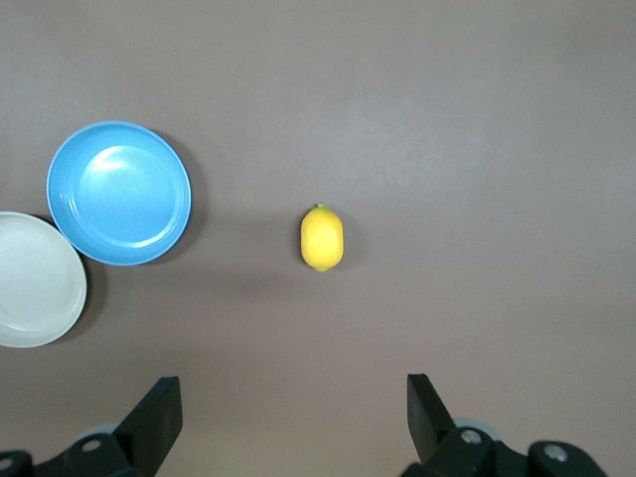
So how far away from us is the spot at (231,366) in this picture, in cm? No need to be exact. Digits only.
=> 59
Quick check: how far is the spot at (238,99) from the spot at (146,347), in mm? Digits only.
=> 393
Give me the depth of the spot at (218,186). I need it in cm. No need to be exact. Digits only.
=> 55
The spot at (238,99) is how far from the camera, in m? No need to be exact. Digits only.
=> 0.53
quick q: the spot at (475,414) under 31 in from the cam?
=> Yes.
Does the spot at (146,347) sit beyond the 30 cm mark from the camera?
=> Yes.
